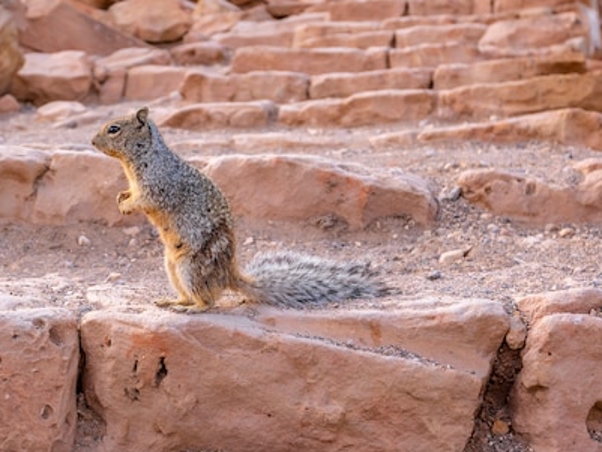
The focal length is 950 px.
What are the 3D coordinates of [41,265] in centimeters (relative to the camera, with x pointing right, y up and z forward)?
(-126, -19, 461)

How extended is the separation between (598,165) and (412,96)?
241 cm

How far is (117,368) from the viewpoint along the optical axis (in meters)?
3.38

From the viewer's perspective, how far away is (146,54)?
10.5 metres

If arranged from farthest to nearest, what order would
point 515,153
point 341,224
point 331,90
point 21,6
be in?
point 21,6 → point 331,90 → point 515,153 → point 341,224

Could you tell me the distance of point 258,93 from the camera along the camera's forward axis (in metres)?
8.63

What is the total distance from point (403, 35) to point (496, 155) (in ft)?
13.1

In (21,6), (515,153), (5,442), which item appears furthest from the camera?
(21,6)

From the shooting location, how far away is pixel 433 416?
335 cm

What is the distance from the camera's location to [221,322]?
3.37m

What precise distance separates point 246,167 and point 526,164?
1834 mm

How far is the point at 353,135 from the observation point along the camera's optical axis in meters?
7.02

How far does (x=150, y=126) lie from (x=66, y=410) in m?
1.08

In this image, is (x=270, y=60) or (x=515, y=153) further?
(x=270, y=60)

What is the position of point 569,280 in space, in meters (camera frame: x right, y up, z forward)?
(1.10, -0.22, 3.91)

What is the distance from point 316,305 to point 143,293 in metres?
0.72

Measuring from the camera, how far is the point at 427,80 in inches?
329

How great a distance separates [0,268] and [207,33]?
7446 mm

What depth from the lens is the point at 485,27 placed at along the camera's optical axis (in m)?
9.66

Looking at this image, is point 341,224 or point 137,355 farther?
point 341,224

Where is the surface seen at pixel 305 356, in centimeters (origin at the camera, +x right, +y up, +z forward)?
(2, -46, 334)

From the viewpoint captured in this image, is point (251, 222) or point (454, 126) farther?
point (454, 126)

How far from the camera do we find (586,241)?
4.72 metres
